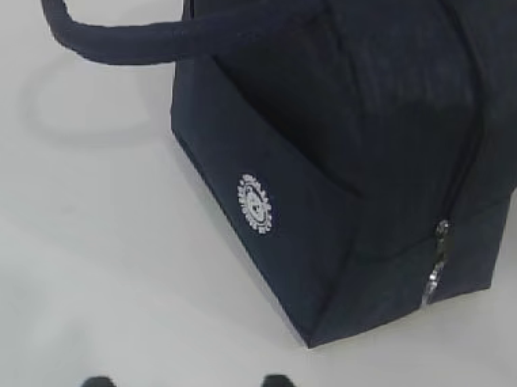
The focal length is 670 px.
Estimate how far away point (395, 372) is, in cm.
37.9
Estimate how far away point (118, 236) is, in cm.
45.0
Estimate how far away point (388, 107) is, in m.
0.27
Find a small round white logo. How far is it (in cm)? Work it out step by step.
Location: (255, 203)
Endpoints: (246, 175), (263, 233)
Span in pixels = √((263 - 246)² + (233 - 175)²) = 60 px
Actual span ≈ 3.6 cm
Distance = focal length · actual span / span in pixels = 670 · 3.6 / 60 = 40.2 cm
